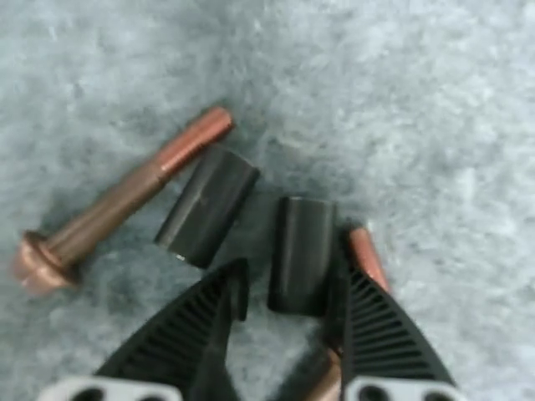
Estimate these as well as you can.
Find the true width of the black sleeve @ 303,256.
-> 0.017 m.
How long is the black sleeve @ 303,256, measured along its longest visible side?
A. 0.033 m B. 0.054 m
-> A. 0.033 m
